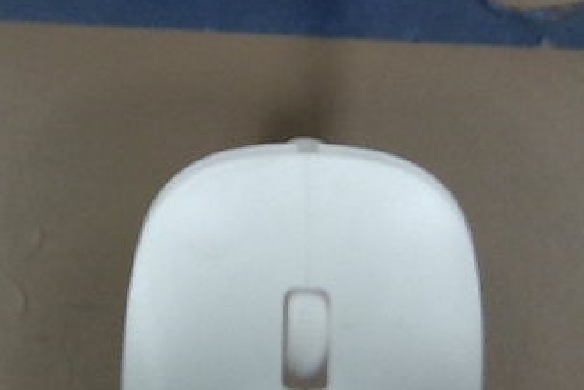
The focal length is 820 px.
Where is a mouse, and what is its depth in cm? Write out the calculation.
Location: (303, 360)
Endpoints: (122, 378), (480, 378)
Span in the image = 480 - 122 = 358 px
Real span ~ 6.1 cm
Distance from the camera = focal length * real span / span in the image = 820 * 6.1 / 358 = 14.0 cm
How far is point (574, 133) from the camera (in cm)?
15.7
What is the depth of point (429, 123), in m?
0.156
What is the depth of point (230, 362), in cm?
13.9
